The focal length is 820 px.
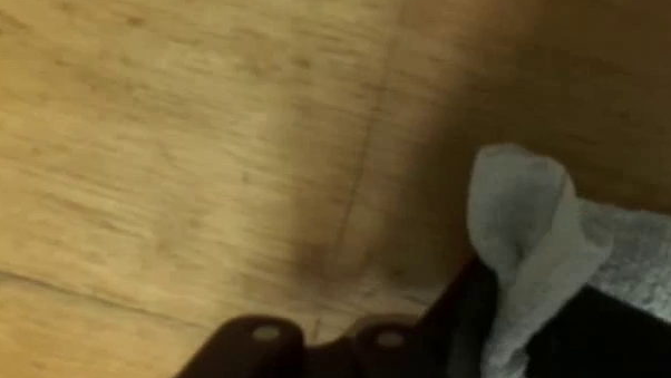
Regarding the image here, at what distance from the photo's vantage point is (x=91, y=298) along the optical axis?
0.601ft

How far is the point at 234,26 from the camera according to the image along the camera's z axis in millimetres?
158

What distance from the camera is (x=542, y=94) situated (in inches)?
6.07

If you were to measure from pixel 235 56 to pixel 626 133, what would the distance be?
7.7 cm

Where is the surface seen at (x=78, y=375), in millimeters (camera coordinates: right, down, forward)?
(-59, 43, 191)

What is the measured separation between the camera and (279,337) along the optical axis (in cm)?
12.5

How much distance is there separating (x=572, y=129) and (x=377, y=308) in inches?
2.16

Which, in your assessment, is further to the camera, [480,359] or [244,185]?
[244,185]

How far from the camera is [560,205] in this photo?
0.147m

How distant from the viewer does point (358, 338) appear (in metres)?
0.127

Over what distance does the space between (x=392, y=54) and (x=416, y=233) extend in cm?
3.7

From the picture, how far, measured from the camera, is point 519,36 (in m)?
0.151

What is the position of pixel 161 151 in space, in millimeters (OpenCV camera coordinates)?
(-36, -8, 169)

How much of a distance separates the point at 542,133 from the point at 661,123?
0.022 metres

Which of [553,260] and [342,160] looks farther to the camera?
[342,160]

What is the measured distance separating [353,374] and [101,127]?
0.081 m

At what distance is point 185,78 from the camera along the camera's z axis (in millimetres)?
163

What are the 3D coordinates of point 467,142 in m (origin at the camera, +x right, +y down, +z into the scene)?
(0.026, -0.009, 0.159)

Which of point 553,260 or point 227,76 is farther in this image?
point 227,76

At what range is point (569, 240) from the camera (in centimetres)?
13.9

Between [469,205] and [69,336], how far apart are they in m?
0.096
